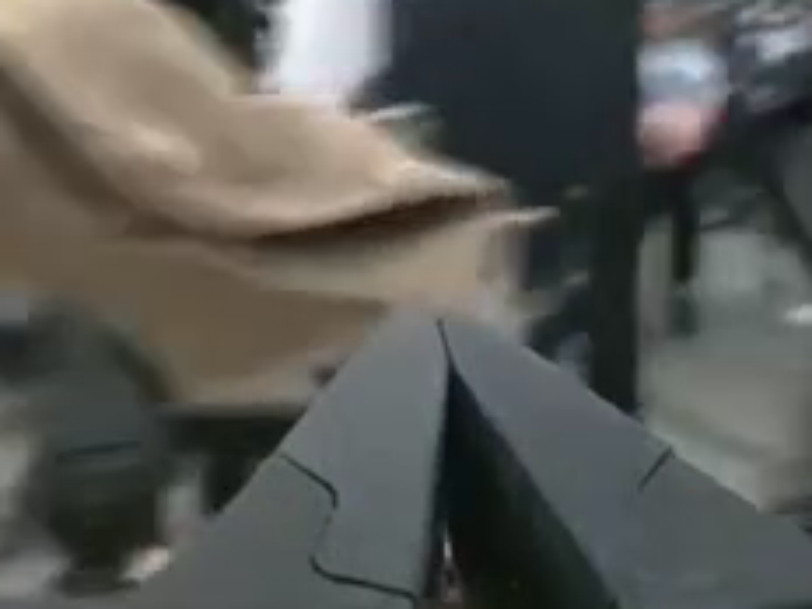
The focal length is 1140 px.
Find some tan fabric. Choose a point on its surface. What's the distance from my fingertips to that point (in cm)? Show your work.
Where the fingertips would meet: pixel (422, 347), depth ≈ 11.0 cm
Tan fabric: pixel (162, 194), depth ≈ 31.9 cm
Forward = object depth − fingertip depth = 31.9 − 11.0 = 20.9 cm
Right of the fingertips ≈ -5.3 cm
Down from the fingertips ≈ -0.6 cm
Straight-line distance = √(forward² + right² + down²) = √(20.9² + (-5.3)² + (-0.6)²) = 21.6 cm
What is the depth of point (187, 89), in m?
0.33
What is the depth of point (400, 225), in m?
0.33
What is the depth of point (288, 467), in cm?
7.3
